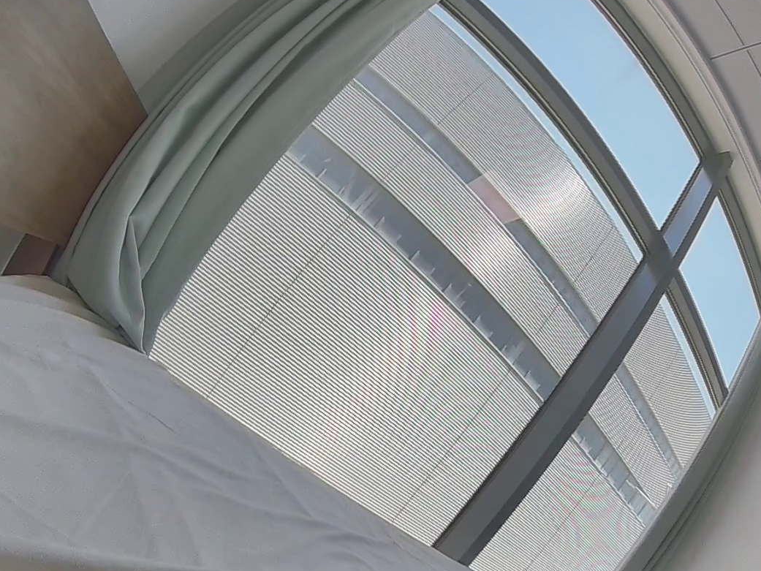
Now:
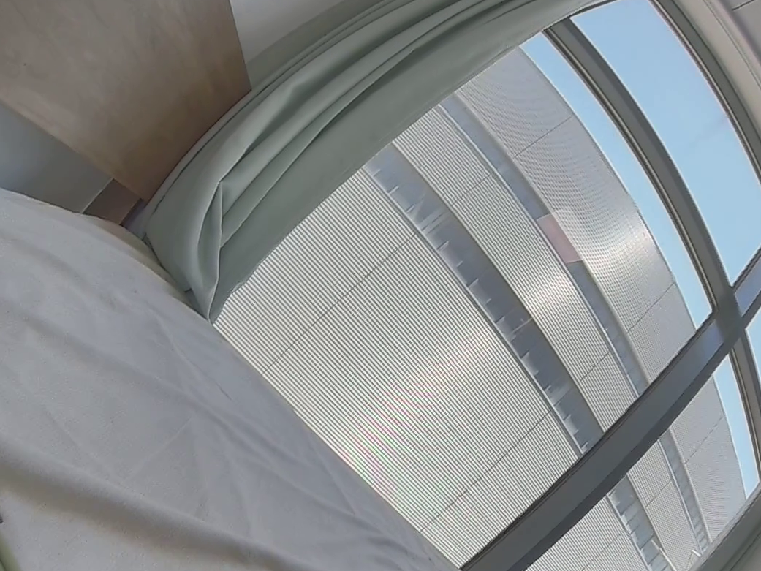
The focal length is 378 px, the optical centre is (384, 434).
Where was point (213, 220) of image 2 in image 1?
[129, 254]
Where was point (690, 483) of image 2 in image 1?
[657, 419]
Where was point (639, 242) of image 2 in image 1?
[574, 191]
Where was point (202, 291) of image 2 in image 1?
[131, 325]
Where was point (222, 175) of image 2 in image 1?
[133, 206]
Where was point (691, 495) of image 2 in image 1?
[659, 430]
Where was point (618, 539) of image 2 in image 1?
[596, 483]
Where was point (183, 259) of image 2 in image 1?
[108, 297]
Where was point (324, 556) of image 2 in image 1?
[280, 562]
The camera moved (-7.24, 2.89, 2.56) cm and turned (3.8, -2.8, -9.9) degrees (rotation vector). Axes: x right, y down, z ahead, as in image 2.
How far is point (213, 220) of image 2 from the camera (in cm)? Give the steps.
In image 1: (129, 254)
Lens distortion: too large to triangulate
Depth by eye ≈ 74.5 cm
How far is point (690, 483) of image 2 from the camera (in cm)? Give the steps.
In image 1: (657, 419)
Lens distortion: too large to triangulate
Depth by eye ≈ 142.6 cm
